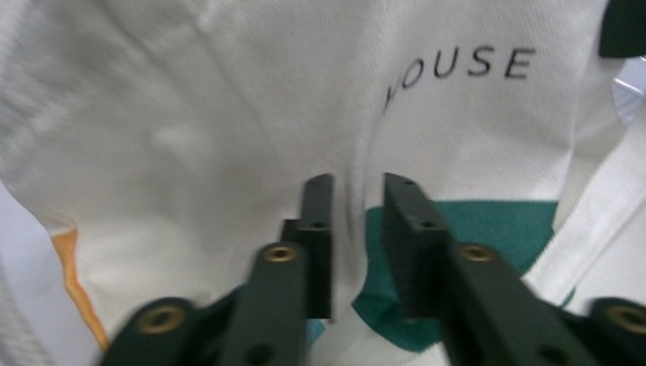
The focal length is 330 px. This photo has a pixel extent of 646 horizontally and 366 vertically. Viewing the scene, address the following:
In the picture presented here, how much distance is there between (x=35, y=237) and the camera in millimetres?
225

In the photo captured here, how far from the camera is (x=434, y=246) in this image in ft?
0.247

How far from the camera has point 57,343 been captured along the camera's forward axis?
0.607 feet

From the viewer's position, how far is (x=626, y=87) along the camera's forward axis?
39.5 centimetres

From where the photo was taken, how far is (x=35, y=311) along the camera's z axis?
195 mm

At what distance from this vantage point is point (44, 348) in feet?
0.601

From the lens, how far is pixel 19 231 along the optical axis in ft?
0.744

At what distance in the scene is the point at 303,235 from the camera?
76 millimetres
